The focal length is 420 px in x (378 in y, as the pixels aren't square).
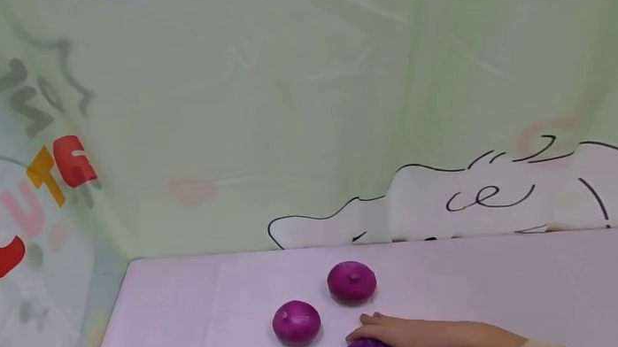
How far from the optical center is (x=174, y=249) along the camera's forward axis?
83.2cm

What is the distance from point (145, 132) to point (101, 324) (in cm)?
39.7

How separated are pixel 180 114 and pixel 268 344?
1.358 ft

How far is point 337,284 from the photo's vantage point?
2.283ft

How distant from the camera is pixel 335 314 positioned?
693mm

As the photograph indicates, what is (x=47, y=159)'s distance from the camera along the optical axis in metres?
0.588

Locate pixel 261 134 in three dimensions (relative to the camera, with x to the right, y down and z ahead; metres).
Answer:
(-0.068, -0.062, 0.620)

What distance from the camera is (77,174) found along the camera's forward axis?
64.8 centimetres

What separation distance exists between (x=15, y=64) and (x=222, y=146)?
12.35 inches

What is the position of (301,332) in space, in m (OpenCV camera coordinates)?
(-0.007, 0.261, 0.622)

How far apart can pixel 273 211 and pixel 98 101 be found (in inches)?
14.04

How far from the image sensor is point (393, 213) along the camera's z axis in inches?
32.14

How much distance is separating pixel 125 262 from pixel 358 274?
0.469 m

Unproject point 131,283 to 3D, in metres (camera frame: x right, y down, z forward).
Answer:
(-0.347, 0.240, 0.776)

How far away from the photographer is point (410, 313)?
70.8 centimetres

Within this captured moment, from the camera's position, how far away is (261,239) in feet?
2.659

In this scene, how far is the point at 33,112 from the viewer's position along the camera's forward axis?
560 mm
